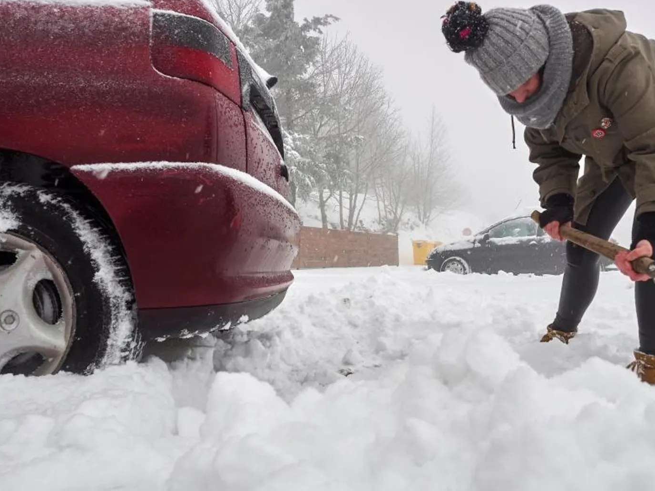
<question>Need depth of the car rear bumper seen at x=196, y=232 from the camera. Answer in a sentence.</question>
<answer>The depth of the car rear bumper seen at x=196, y=232 is 157 centimeters.</answer>
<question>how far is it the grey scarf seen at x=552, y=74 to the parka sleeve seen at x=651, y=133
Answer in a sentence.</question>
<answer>Taking depth into account, the grey scarf seen at x=552, y=74 and the parka sleeve seen at x=651, y=133 are 38 centimeters apart.</answer>
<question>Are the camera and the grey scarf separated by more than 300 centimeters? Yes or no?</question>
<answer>No</answer>
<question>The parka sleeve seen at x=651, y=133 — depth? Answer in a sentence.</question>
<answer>In this image, the depth of the parka sleeve seen at x=651, y=133 is roughly 167 centimeters.</answer>
